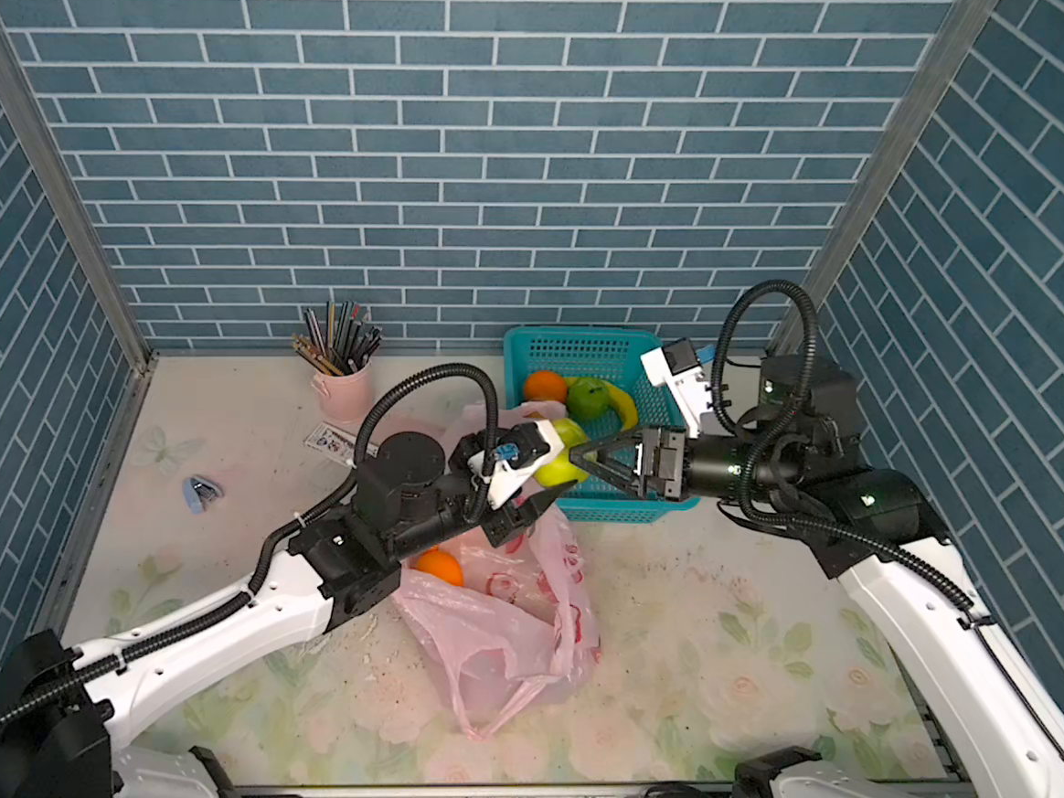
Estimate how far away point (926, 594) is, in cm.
45.3
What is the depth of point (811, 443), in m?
0.521
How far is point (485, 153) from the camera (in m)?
0.973
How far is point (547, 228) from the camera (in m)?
1.066
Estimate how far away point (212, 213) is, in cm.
104.6
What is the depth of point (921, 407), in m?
0.914
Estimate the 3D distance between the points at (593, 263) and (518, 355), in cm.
19.7
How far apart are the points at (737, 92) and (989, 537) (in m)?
0.645
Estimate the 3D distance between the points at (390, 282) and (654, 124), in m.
0.472
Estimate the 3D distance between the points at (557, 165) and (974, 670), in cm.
78.5
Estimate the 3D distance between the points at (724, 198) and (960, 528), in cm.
55.5
